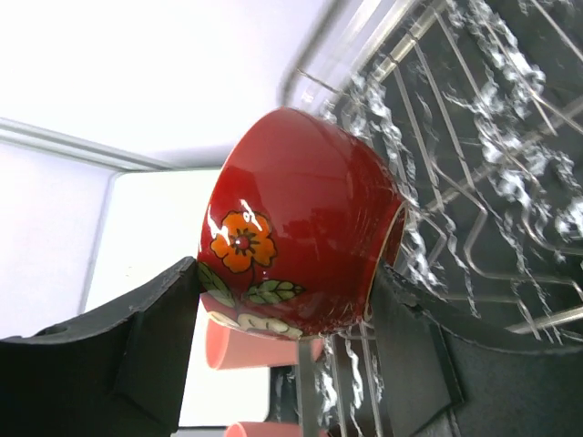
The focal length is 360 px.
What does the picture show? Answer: A black two-fingered gripper holds a glossy red bowl with a painted flower near a metal wire rack, with pinkish-orange items below.
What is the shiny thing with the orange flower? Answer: It is a red bowl decorated with a flower and leaves.
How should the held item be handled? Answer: Grip it firmly but gently, since its glossy surface may be slippery and it could break if dropped.
Would the glossy red bowl at (301, 228) make it through a 3.9 centimeters-wide passage? Answer: no
